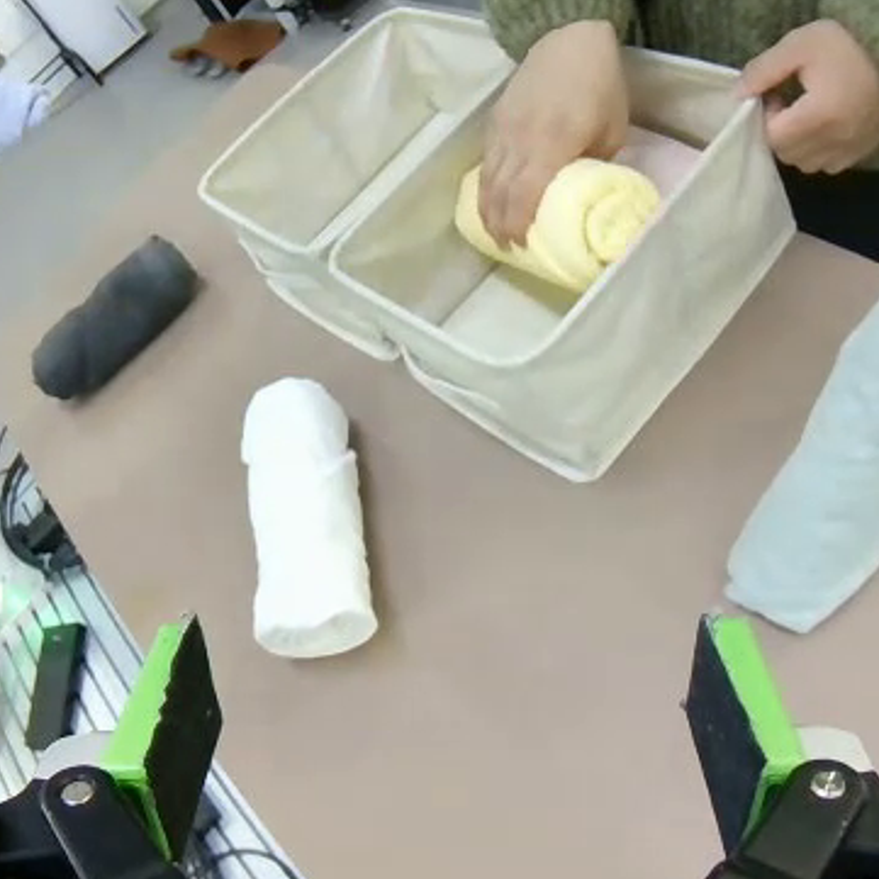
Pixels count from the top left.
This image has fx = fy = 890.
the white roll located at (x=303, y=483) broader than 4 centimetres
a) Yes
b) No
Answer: a
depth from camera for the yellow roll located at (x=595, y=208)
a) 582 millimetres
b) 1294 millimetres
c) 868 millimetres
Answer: a
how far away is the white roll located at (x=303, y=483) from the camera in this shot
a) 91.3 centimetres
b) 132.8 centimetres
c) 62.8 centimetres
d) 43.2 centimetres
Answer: c
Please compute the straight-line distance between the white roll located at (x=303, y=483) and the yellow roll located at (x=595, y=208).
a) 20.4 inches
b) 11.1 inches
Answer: b
